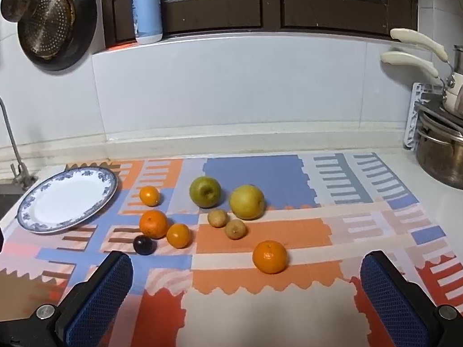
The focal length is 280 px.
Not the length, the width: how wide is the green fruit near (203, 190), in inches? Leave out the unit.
1.9
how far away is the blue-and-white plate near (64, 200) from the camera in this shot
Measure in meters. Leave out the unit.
0.438
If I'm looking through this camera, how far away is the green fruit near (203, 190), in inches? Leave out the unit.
16.0
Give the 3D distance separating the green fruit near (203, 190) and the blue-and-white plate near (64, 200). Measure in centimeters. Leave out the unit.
28.4
